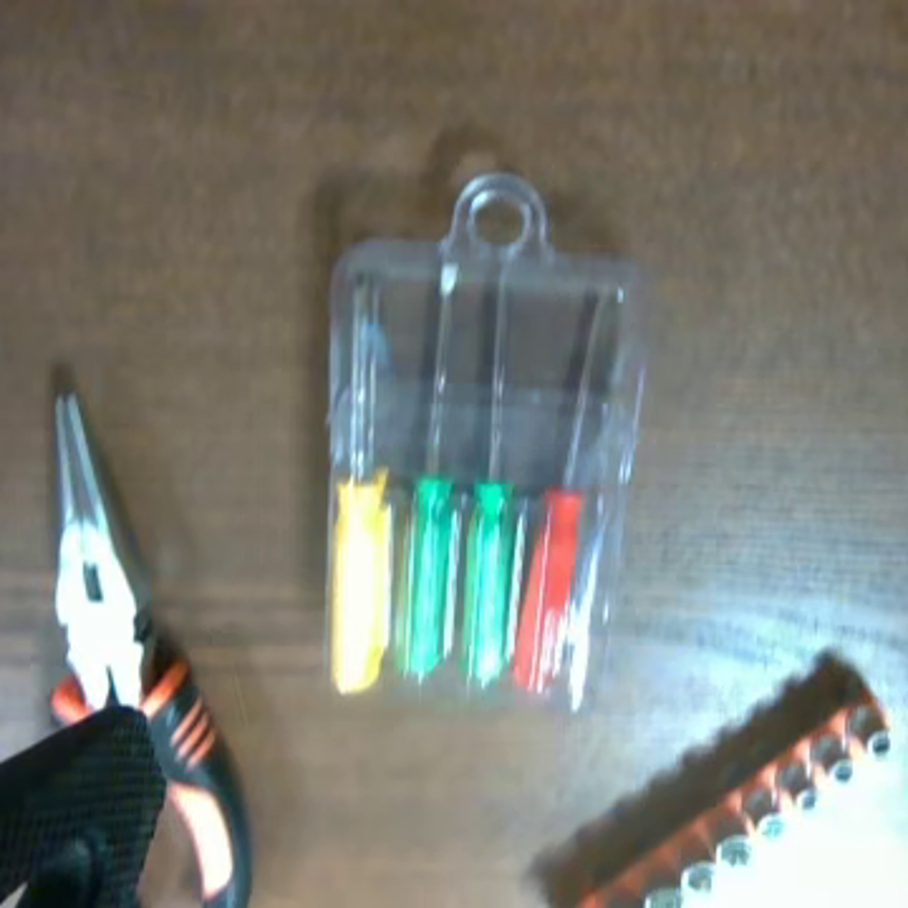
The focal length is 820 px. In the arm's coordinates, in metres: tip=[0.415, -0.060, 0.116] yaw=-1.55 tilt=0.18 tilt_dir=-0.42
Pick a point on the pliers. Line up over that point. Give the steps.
Pliers: pixel (132, 669)
Going straight down, the gripper lands at: (513, 462)
Offset right in the image ~ -0.099 m
Offset up in the image ~ -0.051 m
Image right, in the arm's axes = (cos(yaw), sin(yaw)) = (cos(-1.55), sin(-1.55)) = (0.021, -1.000)
Image up, in the arm's axes = (-sin(yaw), cos(yaw)) = (1.000, 0.021)
Move = offset right * image right + offset up * image up = -0.099 * (0.021, -1.000) + (-0.051) * (1.000, 0.021) = (-0.053, 0.098) m
Goal = tip + move = (0.415, -0.060) + (-0.053, 0.098) = (0.362, 0.038) m
Distance to move = sqrt((-0.053)**2 + 0.098**2) = 0.111 m
Lined up to begin with (within 0.02 m)? 0.111 >= 0.02, so no
